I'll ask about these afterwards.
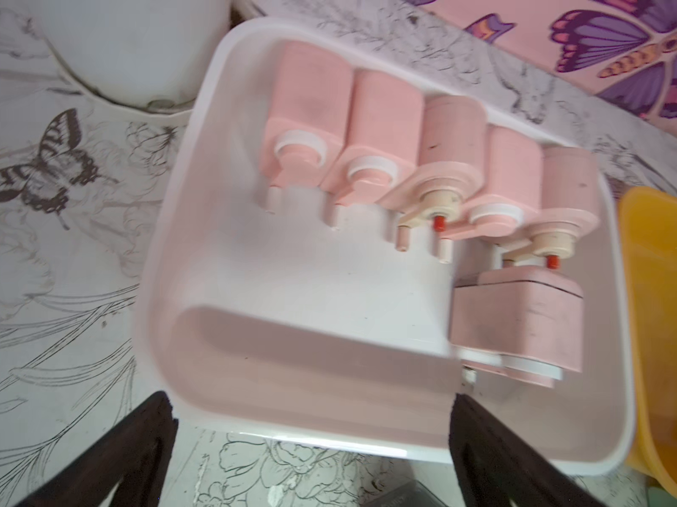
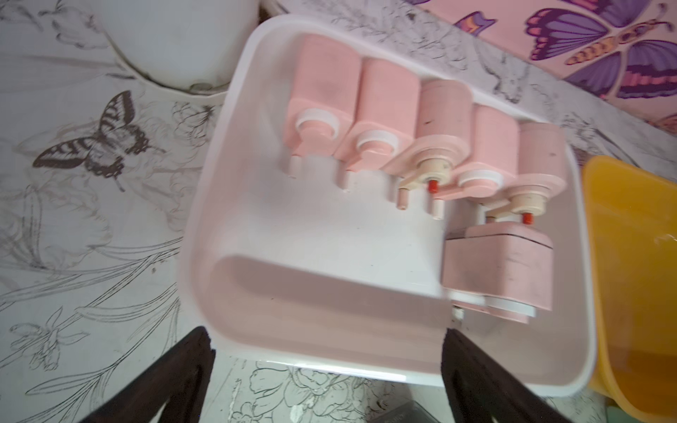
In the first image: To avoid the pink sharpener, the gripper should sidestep left.
